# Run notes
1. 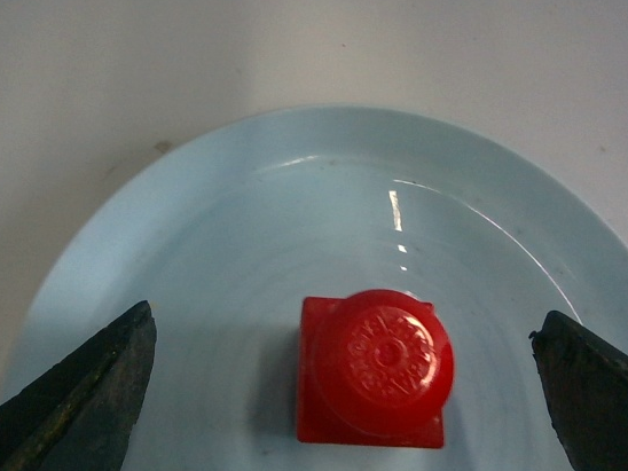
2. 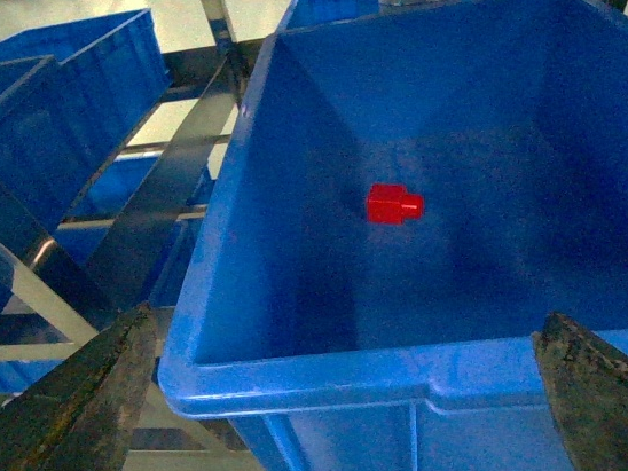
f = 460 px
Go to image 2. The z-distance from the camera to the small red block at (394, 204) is 49.5 cm.
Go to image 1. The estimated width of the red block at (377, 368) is 3.3 cm.
